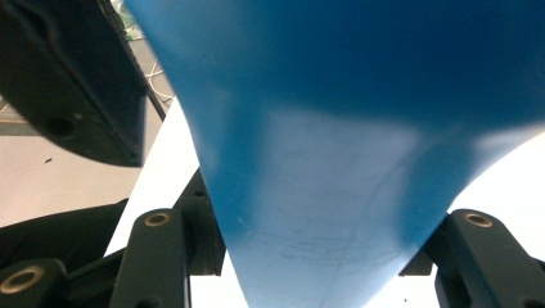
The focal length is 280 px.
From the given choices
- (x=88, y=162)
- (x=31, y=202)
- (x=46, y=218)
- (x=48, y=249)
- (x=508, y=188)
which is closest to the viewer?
(x=508, y=188)

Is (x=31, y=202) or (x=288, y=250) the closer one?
(x=288, y=250)

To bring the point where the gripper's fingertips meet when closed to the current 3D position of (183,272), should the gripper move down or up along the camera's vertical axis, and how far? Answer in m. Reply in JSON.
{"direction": "down", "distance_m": 0.017}

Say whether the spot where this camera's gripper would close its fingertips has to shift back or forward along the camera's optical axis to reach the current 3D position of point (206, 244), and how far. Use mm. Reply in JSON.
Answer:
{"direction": "back", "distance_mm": 34}

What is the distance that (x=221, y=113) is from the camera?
0.045 m

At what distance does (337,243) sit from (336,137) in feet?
0.100

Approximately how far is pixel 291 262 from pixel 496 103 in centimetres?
5.5

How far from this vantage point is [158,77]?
5.381ft

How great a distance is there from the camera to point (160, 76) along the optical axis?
164.6 centimetres

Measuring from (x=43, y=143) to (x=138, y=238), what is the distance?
1.607 metres

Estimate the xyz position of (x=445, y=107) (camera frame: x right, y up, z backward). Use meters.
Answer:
(0.024, 0.006, -0.039)

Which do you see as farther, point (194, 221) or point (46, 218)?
point (46, 218)

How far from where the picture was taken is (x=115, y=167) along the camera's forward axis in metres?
1.202

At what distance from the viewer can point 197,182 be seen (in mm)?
91

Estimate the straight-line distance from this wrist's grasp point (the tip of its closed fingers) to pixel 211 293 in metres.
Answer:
0.203

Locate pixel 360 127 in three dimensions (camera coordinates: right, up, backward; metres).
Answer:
(0.013, 0.004, -0.041)

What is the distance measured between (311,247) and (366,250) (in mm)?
14

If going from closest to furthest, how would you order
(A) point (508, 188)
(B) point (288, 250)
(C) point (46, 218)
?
1. (B) point (288, 250)
2. (A) point (508, 188)
3. (C) point (46, 218)

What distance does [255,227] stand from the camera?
0.065 m

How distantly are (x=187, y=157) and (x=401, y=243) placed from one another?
0.330 metres

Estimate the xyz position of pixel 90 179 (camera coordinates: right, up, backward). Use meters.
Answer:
(-0.760, -0.107, -1.164)

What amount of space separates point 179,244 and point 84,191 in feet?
4.272

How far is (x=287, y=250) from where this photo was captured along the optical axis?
68 mm

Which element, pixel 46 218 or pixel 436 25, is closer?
pixel 436 25

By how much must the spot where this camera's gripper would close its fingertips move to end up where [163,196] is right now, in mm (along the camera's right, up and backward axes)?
(-136, -44, -214)

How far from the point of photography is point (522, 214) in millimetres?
309

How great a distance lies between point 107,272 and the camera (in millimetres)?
64
